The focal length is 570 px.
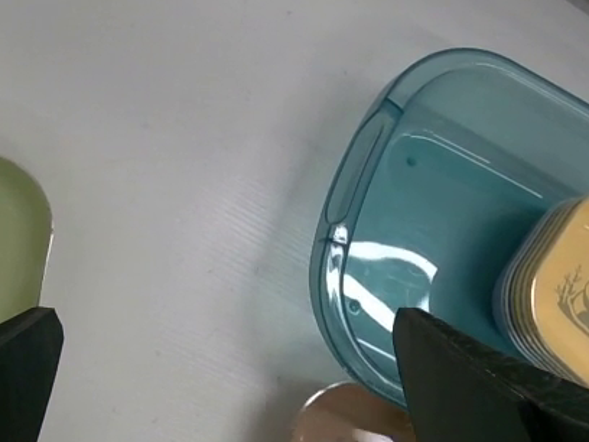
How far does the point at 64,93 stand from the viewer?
1.288ft

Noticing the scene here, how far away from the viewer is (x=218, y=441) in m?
0.38

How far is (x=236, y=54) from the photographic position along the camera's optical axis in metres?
0.44

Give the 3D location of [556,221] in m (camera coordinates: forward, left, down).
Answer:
(0.430, -0.191, 0.001)

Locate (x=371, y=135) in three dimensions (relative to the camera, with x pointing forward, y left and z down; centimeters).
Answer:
(37.2, -4.9, -5.4)

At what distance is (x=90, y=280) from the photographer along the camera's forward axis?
14.81 inches

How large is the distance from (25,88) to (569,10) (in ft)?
1.57

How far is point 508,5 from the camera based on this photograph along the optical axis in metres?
0.53

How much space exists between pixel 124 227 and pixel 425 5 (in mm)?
315

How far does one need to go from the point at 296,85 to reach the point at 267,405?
24.3 centimetres

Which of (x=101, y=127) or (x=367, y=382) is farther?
(x=101, y=127)

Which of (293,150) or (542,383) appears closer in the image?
(542,383)

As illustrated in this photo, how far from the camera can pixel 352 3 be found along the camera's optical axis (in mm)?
477

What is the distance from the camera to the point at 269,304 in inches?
16.24

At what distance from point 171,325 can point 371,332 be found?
0.501 ft

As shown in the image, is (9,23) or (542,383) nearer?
(542,383)

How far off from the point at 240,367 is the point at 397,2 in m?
0.33

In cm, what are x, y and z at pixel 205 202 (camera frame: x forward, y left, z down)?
(41.1, 6.5, -1.3)

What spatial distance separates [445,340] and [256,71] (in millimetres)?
356

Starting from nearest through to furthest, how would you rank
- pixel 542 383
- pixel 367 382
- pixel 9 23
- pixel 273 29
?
1. pixel 542 383
2. pixel 367 382
3. pixel 9 23
4. pixel 273 29

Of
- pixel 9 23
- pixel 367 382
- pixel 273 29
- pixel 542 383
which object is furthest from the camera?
pixel 273 29

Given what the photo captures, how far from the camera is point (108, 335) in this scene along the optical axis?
14.72 inches

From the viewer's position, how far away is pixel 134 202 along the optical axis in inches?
15.54
